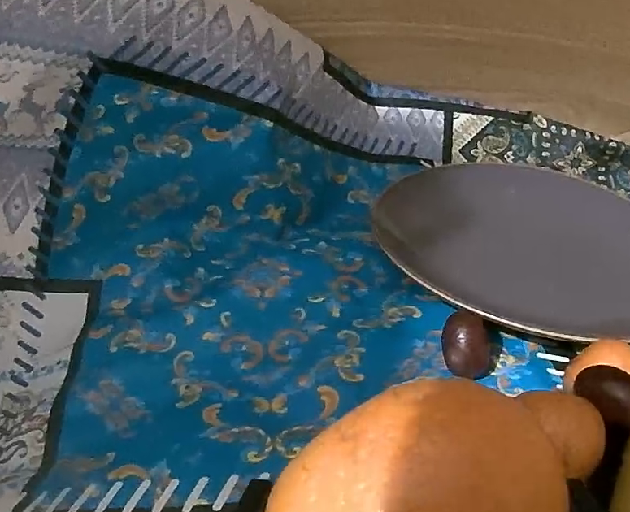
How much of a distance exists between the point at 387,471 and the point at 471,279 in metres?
0.175

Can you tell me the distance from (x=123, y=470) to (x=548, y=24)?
40.1 centimetres

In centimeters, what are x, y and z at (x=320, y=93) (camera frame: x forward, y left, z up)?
(30.1, 0.0, 10.1)

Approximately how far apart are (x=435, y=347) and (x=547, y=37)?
28.7 cm

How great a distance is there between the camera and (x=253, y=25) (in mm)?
240

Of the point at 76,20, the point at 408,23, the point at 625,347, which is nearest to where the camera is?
the point at 625,347

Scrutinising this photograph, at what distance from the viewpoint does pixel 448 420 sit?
0.280 ft

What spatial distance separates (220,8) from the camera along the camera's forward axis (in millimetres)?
223

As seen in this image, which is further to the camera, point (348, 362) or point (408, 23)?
point (408, 23)

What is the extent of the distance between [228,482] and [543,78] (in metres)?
0.371

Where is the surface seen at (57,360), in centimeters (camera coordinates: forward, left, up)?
(21.4, 12.5, -4.2)

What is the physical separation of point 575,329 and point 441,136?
202mm

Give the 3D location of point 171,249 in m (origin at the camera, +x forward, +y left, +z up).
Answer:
(0.263, 0.078, 0.006)

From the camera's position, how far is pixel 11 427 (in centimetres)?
18.1

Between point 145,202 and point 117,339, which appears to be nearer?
point 117,339

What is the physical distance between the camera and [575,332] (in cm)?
18.2

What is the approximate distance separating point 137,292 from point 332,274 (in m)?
0.100

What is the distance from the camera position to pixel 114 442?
6.63 inches

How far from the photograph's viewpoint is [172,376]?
199mm

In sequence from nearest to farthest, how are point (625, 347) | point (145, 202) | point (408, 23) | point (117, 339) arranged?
1. point (625, 347)
2. point (117, 339)
3. point (145, 202)
4. point (408, 23)

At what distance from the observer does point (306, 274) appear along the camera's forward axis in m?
0.246

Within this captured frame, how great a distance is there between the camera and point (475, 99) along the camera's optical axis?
1.214 ft
